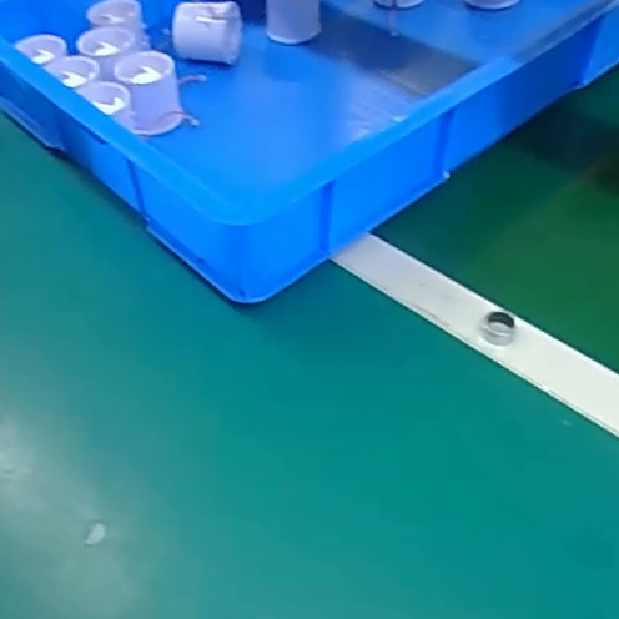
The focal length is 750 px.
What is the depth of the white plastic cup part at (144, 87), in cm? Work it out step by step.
Opposite edges: (140, 50), (156, 135)
Real span ≈ 7.5 cm
Apparent span = sqrt((156 - 140)^2 + (135 - 50)^2) = 86 px
Depth = focal length * real span / apparent span = 750 * 7.5 / 86 = 65.4 cm
